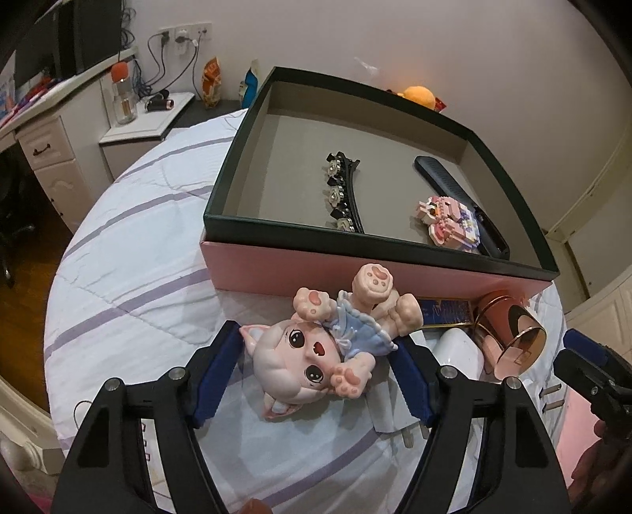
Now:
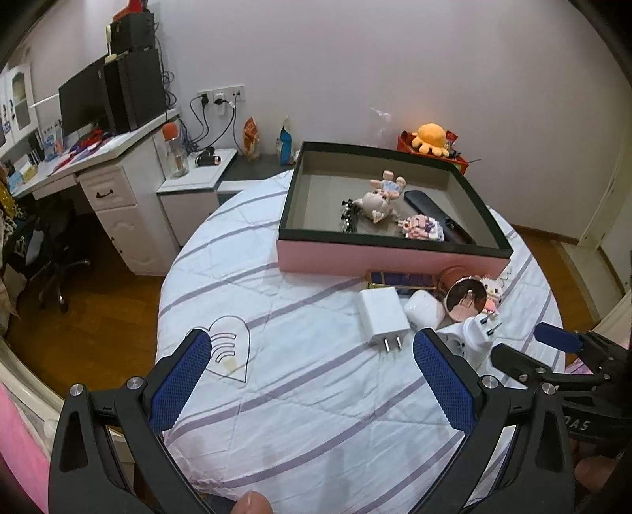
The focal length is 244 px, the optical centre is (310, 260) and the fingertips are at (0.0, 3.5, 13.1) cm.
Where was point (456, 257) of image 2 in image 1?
[503, 280]
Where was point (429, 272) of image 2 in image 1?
[465, 297]
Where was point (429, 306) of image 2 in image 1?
[470, 359]
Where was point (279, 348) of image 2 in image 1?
[218, 460]
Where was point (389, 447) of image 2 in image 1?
out of view
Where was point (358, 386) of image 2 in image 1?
[358, 501]
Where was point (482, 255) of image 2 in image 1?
[530, 278]
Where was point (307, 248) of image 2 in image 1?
[256, 258]
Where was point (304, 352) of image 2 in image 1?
[266, 464]
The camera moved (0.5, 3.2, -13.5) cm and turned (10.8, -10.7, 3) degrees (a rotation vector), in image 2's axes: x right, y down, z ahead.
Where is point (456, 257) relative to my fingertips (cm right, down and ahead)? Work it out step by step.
Match in image 1: (503, 280)
Lens distortion: too large to triangulate
Depth ≈ 23.3 cm
Right of the camera ≈ 16.1 cm
Down from the camera ≈ -0.3 cm
Offset = (right, down, depth) - fingertips = (16.1, -0.3, 23.3) - (0.0, 3.5, 13.1) = (16.1, -3.8, 10.2) cm
Is that point where the fingertips would close? no
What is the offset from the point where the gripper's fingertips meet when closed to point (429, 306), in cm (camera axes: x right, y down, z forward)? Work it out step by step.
Match in image 1: (470, 359)
Lens distortion: too large to triangulate
Depth ≈ 22.1 cm
Right of the camera ≈ 12.0 cm
Down from the camera ≈ 4.6 cm
Offset = (right, down, depth) - fingertips = (12.0, 4.6, 22.1) - (0.0, 3.5, 13.1) = (12.0, 1.1, 9.0) cm
Is that point where the fingertips would close? no
